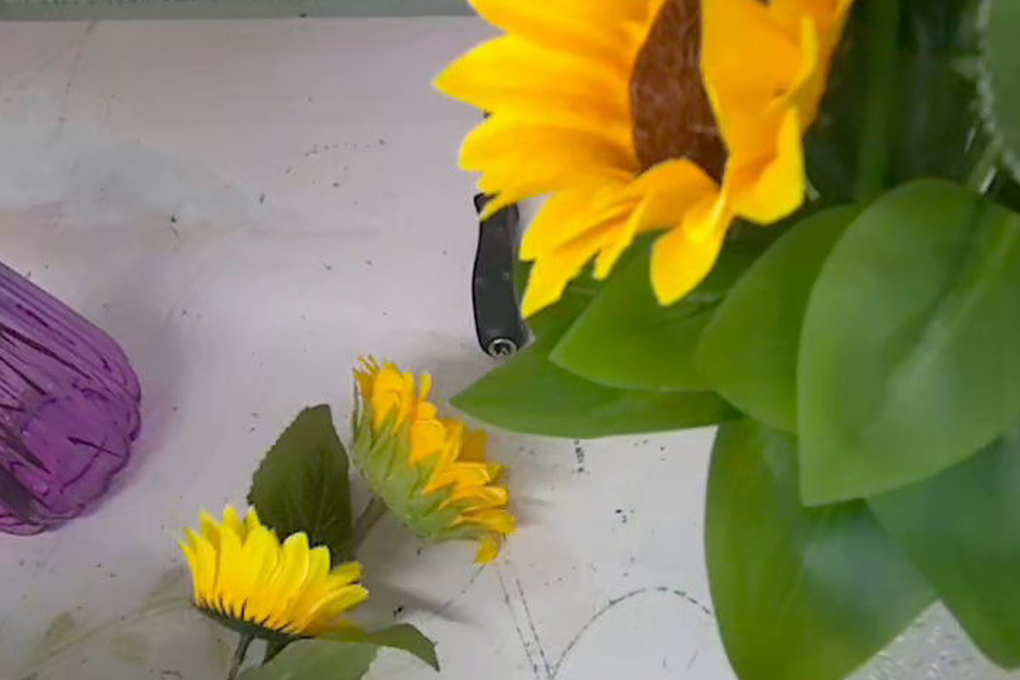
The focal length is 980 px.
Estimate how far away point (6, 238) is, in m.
0.601
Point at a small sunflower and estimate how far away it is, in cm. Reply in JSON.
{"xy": [425, 466], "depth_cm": 36.9}
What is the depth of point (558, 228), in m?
0.139
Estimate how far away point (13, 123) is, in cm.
66.2
